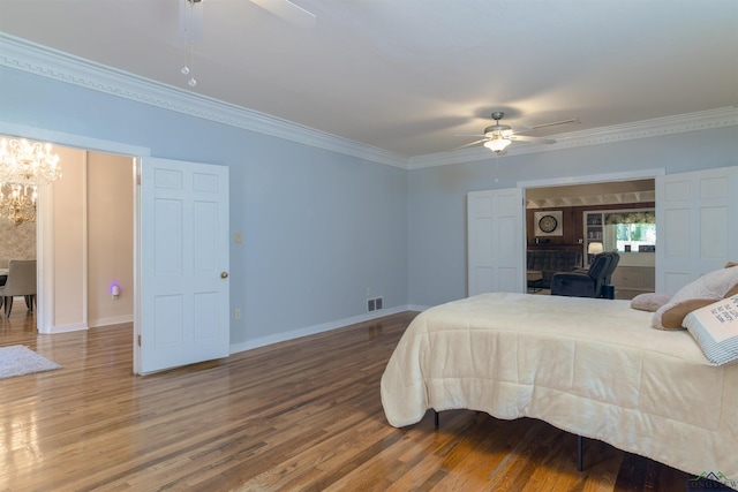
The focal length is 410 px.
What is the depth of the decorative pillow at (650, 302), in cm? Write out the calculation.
Opposite edges: (630, 302), (668, 302)
Actual size ≈ 24.6 cm
Size in the image = 668 - 630 = 38 px
Depth = focal length * actual size / size in the image = 410 * 24.6 / 38 = 265.4 cm
